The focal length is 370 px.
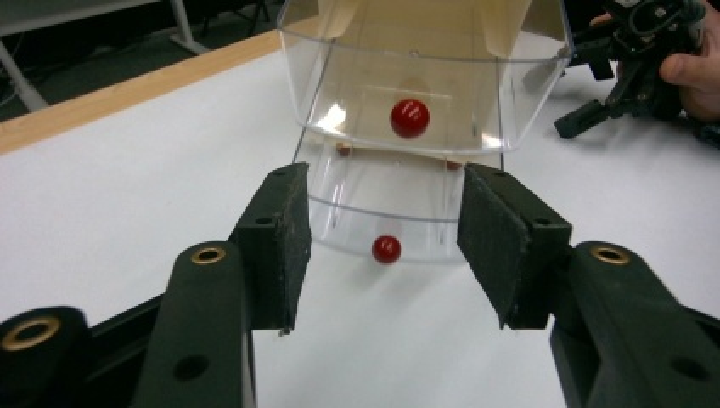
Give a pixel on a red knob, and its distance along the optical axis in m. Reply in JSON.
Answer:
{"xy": [410, 119], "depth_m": 0.159}

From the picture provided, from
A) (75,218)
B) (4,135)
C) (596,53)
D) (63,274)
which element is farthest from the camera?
(596,53)

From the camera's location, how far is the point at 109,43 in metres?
2.000

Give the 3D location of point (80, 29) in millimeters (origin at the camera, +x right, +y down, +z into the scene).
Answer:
(-1449, -905, 1895)

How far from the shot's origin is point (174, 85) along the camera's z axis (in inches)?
16.97

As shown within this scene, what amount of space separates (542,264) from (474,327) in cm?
15.2

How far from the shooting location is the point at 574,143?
0.350 m

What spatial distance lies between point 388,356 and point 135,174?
24.3 centimetres

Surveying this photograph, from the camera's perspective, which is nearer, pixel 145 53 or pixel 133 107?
pixel 133 107

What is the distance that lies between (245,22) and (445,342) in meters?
2.533

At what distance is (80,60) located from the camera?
1904 mm

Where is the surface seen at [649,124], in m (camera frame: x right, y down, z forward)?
(0.299, -0.082, 0.378)

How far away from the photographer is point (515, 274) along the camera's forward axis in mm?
79

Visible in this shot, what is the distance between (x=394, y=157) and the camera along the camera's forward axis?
321 mm

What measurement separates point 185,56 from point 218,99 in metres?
1.896

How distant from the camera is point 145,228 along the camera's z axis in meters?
0.256

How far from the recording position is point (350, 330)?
0.690ft

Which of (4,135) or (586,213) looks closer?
(586,213)
